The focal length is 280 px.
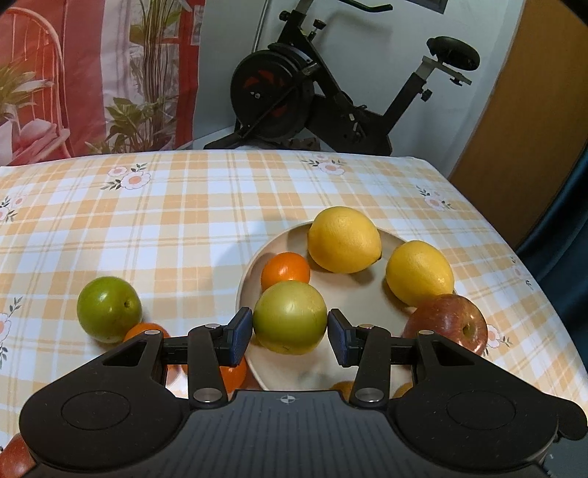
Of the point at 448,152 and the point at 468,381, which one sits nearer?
the point at 468,381

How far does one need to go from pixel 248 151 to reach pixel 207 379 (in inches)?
14.03

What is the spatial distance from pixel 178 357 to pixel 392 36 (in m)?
1.403

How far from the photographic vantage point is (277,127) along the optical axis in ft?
4.022

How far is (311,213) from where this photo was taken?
11.74 inches

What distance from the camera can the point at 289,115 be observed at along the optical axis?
114.9 centimetres

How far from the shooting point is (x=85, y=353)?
147mm

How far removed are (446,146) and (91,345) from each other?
1409 mm

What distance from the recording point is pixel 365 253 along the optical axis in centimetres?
21.0

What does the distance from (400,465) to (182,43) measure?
0.934 m

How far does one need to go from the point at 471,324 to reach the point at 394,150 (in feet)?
4.226

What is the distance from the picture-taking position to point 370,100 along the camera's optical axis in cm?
115.8

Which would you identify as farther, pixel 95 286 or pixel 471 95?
pixel 471 95

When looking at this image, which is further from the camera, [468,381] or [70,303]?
[70,303]

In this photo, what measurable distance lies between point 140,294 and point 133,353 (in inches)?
5.12

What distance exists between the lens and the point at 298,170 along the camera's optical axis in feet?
1.181

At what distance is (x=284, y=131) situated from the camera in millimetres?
1216

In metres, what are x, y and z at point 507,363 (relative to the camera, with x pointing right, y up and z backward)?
(0.229, -0.120, -0.198)

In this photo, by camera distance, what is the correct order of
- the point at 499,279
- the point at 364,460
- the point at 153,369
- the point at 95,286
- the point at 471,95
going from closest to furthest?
the point at 364,460 → the point at 153,369 → the point at 95,286 → the point at 499,279 → the point at 471,95

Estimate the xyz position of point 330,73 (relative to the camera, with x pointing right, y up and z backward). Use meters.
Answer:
(0.175, 0.723, -0.960)

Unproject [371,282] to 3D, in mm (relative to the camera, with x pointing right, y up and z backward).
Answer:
(75, -30, -238)

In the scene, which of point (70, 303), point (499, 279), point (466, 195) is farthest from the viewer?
point (466, 195)

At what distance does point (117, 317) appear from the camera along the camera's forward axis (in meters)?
0.143
